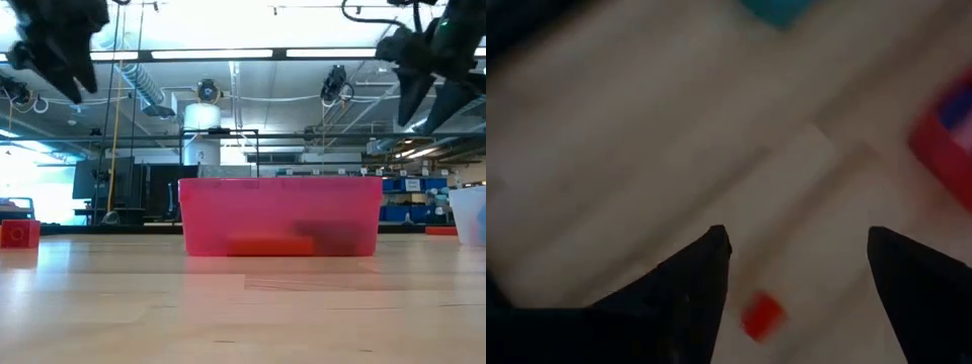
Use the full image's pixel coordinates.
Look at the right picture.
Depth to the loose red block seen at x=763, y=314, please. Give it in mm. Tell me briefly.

From the lens, the loose red block seen at x=763, y=314 is about 273mm away.

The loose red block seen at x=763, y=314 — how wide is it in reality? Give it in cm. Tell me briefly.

The true width of the loose red block seen at x=763, y=314 is 3.5cm.

